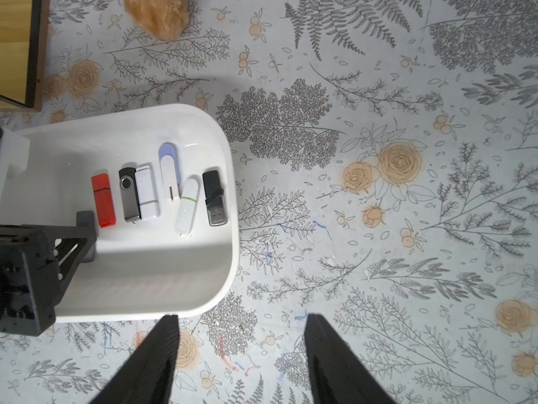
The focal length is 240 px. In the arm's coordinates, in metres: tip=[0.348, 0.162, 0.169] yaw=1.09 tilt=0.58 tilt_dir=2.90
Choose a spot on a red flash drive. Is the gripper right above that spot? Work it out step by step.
Red flash drive: at (100, 181)
Where the gripper would land: (265, 259)
Gap right in the image ≈ -0.187 m
Gap up in the image ≈ 0.078 m
Image right, in the arm's axes = (cos(yaw), sin(yaw)) = (cos(1.09), sin(1.09)) = (0.462, 0.887)
Image up, in the arm's axes = (-sin(yaw), cos(yaw)) = (-0.887, 0.462)
Move = gap right · image right + gap up · image up = -0.187 · (0.462, 0.887) + 0.078 · (-0.887, 0.462) = (-0.156, -0.130) m
New position = tip + move = (0.348, 0.162) + (-0.156, -0.130) = (0.192, 0.032) m
Length of the move = √((-0.156)² + (-0.130)²) = 0.203 m
Lined up (within 0.02 m)? 0.203 ≥ 0.02, so no
